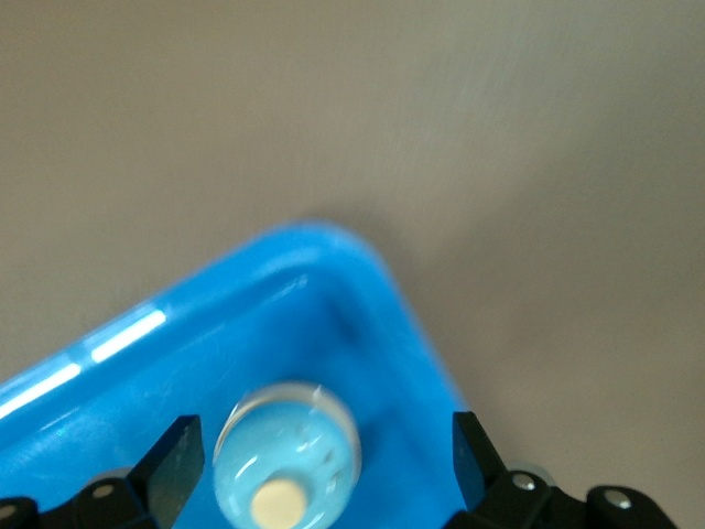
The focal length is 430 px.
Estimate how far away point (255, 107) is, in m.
0.192
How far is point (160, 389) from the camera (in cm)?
19.9
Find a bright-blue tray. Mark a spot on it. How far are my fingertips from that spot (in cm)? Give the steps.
Where the fingertips would meet: pixel (327, 421), depth ≈ 16.4 cm
Bright-blue tray: pixel (302, 305), depth ≈ 19.8 cm
Forward = object depth − fingertip depth = 19.8 − 16.4 = 3.4 cm
Right of the fingertips ≈ -1.4 cm
Down from the fingertips ≈ -4.1 cm
Distance = √(forward² + right² + down²) = √(3.4² + (-1.4)² + (-4.1)²) = 5.5 cm
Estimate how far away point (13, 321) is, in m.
0.194
